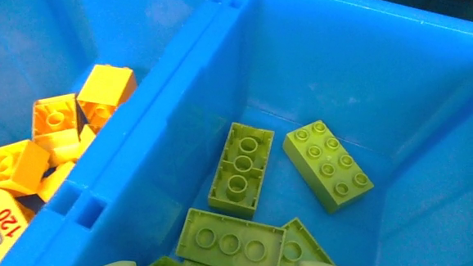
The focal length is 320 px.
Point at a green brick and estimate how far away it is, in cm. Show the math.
Pixel: (241, 170)
Opposite edges: (219, 164), (264, 176)
Apparent size = √((264 - 219)² + (176 - 164)²) = 47 px
Real size ≈ 3.2 cm
Distance = focal length · real size / apparent size = 320 · 3.2 / 47 = 21.8 cm
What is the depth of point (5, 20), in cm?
21.1
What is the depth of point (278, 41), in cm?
20.9
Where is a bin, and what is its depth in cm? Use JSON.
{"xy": [33, 21], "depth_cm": 23.2}
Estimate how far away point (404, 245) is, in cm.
18.0
